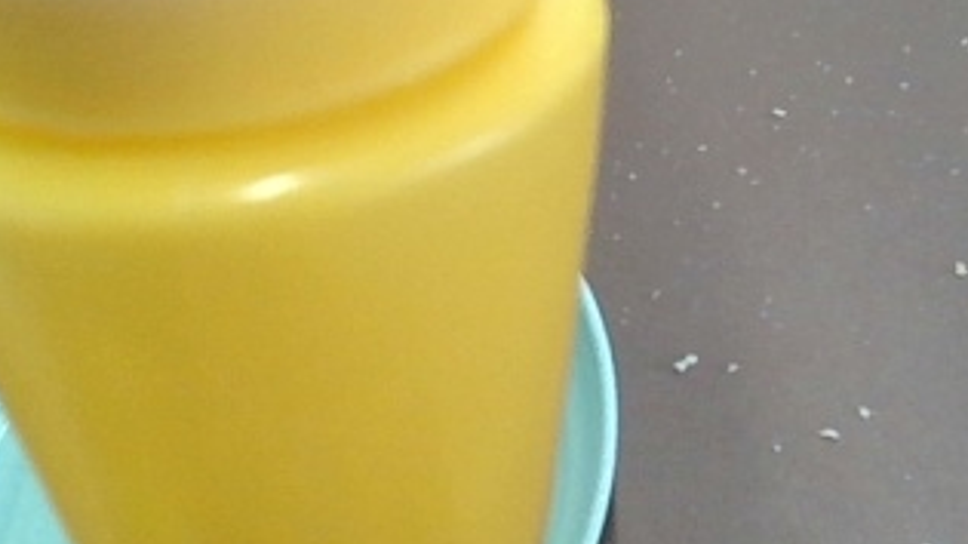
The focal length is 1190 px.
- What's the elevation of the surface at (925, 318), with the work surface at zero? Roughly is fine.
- 0 mm
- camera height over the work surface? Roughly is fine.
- 260 mm
